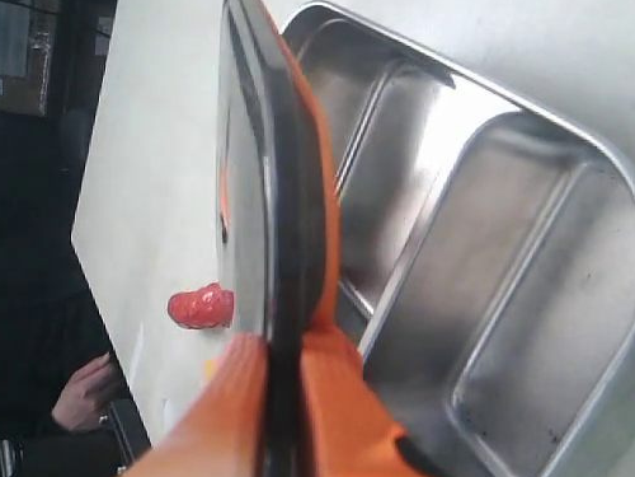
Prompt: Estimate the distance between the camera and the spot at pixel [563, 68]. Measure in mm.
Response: 241 mm

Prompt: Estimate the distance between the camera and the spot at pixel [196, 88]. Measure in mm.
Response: 572 mm

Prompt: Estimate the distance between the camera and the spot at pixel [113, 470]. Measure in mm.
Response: 566 mm

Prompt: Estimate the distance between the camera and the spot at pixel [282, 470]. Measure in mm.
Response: 104 mm

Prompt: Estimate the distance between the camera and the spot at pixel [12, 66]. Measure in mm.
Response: 2036 mm

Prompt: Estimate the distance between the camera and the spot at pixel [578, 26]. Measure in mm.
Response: 237 mm

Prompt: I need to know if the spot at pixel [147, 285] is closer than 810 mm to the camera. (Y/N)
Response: Y

